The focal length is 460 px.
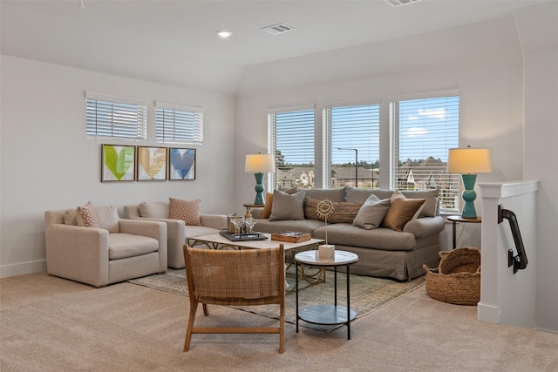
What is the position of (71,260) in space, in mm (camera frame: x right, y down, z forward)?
(-2222, 805, 4977)

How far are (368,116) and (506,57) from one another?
1.88 metres

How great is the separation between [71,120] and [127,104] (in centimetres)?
87

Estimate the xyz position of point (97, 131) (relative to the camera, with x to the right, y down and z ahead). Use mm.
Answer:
(-2364, -703, 6031)

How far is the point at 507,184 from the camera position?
3.96m

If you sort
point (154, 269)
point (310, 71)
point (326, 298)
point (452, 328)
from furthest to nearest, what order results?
point (310, 71) → point (154, 269) → point (326, 298) → point (452, 328)

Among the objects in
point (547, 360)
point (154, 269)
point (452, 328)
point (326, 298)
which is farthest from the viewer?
point (154, 269)

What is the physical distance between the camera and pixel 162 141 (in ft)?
22.6

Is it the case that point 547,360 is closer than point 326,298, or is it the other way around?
point 547,360

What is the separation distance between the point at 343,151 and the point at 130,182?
309 cm

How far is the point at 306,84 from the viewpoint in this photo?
7113 millimetres

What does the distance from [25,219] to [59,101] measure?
146cm

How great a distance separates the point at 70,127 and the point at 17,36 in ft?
3.91

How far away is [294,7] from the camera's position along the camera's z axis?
15.3ft

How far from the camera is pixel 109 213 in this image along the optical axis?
222 inches

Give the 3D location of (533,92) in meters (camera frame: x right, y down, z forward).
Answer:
(2.67, -0.98, 4.88)

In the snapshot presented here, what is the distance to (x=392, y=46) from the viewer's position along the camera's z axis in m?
5.87

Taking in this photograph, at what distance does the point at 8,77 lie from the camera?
5.18 meters

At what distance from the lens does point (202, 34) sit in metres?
5.61

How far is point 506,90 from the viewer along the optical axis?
5.46m

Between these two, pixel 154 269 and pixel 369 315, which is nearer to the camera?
pixel 369 315

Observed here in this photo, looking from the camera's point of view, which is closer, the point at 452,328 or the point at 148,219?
the point at 452,328

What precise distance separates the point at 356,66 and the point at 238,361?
4634 mm
